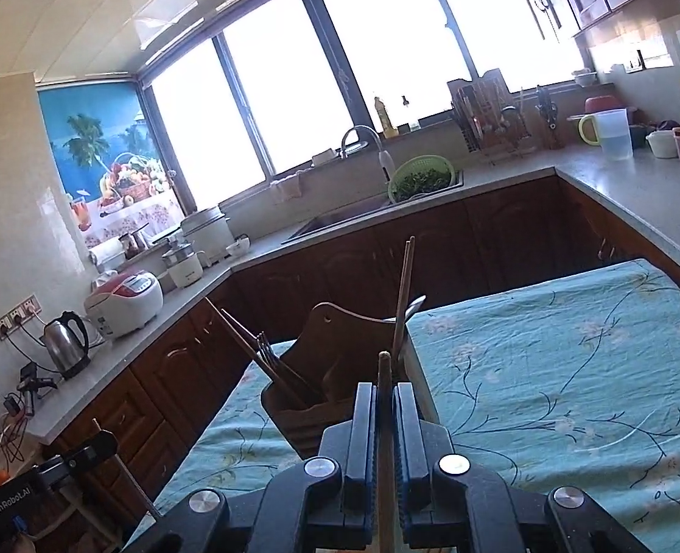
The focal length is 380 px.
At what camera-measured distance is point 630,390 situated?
11.31 inches

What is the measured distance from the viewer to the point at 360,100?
1883 mm

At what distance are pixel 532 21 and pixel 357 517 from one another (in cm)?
213.2

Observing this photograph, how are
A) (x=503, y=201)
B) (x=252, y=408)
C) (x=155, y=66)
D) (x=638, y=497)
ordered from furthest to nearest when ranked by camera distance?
(x=155, y=66) > (x=503, y=201) > (x=252, y=408) > (x=638, y=497)

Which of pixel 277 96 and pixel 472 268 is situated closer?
pixel 472 268

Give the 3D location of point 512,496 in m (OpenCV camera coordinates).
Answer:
(0.035, 0.046, 0.063)

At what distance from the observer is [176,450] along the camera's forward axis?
1.100 metres

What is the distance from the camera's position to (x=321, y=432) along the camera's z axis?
0.331 m

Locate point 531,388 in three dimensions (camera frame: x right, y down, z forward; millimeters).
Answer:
(212, 125, 365)

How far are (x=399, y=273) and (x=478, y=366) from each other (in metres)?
1.013

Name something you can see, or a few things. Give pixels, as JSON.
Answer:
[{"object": "wooden chopstick", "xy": [385, 488]}]

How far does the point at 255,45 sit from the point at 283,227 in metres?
1.136

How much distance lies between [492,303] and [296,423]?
1.208ft

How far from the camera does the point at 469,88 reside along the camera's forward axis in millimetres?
1431

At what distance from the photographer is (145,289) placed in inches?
49.42

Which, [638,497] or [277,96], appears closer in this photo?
[638,497]

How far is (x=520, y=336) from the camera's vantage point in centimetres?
45.6

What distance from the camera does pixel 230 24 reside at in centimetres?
183.2
